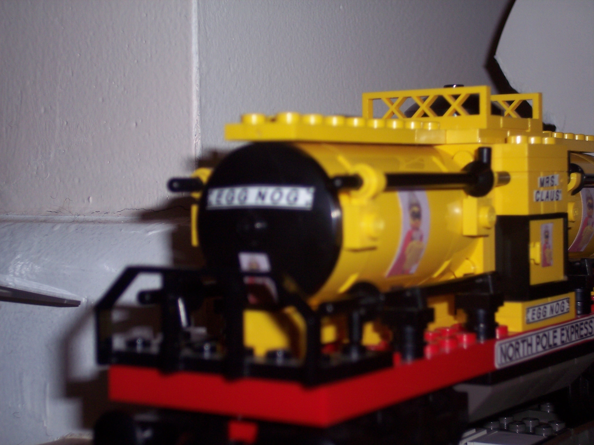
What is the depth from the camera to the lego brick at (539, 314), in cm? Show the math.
Edges: (495, 319), (574, 307)
Actual size across the line of sight ≈ 1.9 cm
Size in the image = √((574 − 495)² + (319 − 307)²) = 80 px
Focal length ≈ 1340 px
Distance = focal length × actual size ÷ size in the image = 1340 × 1.9 ÷ 80 = 31.8 cm
